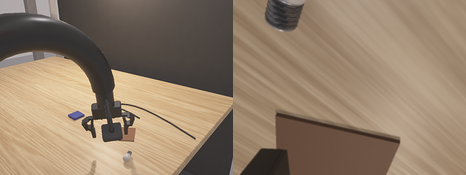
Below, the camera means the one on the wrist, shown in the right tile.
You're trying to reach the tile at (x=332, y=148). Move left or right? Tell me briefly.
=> Left for the tile at (x=332, y=148).
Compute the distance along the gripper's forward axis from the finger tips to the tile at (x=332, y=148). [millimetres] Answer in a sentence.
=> The tile at (x=332, y=148) is 67mm ahead.
